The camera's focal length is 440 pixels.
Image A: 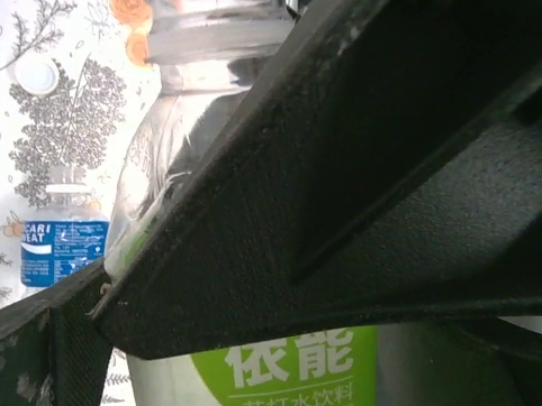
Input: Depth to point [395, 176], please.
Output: 6.6 cm.
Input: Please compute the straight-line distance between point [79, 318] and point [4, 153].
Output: 27.9 cm.
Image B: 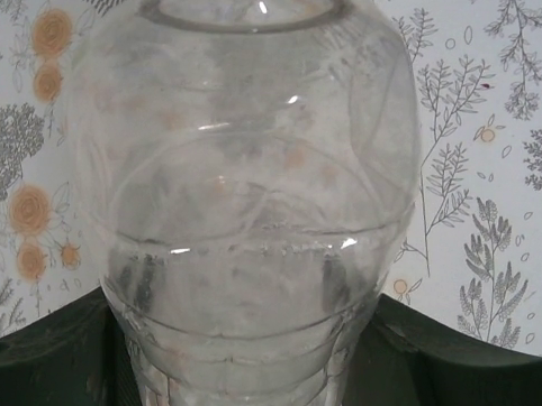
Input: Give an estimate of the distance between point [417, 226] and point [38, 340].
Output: 24.9 cm.
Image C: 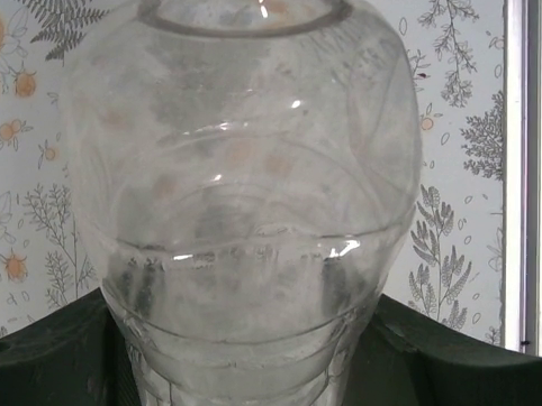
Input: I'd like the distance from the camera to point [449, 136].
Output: 28.2 cm.
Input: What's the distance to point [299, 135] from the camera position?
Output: 27.3 cm.
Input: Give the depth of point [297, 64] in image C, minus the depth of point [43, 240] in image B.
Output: -5.7 cm.
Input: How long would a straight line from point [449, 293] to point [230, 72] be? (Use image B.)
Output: 19.9 cm.
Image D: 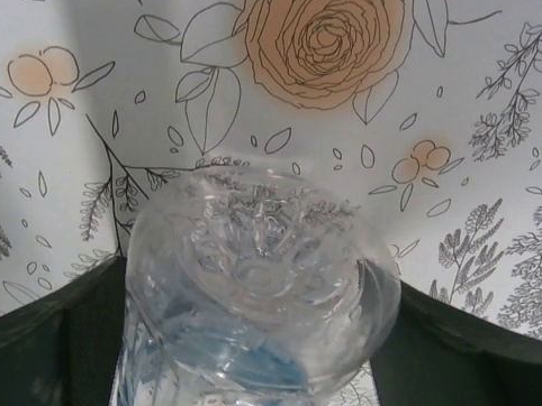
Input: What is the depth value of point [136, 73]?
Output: 10.7 cm.
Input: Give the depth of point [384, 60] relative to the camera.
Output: 11.4 cm.
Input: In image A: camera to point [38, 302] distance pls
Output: 10.0 cm.
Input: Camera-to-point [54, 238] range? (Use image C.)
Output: 31.3 cm.
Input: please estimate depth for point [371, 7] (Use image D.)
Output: 10.5 cm.
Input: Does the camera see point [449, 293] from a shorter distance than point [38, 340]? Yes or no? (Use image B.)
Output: No.
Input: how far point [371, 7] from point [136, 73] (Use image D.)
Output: 5.8 cm.
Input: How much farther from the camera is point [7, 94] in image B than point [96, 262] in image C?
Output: 4.8 cm.
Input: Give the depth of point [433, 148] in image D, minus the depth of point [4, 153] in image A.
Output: -19.3 cm.
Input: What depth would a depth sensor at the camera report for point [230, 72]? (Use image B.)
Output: 29.5 cm.
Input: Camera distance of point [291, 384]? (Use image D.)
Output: 11.2 cm.
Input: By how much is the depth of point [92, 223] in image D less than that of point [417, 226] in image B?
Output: 15.0 cm.
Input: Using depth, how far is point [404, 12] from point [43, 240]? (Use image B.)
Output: 31.5 cm.
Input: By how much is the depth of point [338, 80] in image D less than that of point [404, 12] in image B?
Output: 17.7 cm.
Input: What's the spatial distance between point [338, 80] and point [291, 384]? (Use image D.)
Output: 7.9 cm.
